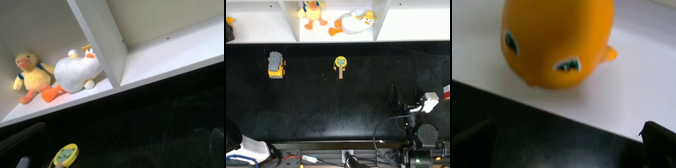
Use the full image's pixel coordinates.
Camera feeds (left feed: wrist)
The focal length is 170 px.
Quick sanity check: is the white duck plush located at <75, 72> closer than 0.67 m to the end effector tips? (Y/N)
Y
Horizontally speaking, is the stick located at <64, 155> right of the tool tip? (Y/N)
N
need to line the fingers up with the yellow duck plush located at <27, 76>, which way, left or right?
left
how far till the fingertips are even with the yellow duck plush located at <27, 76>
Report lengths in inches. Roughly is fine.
13
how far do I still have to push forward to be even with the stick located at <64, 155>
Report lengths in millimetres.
147
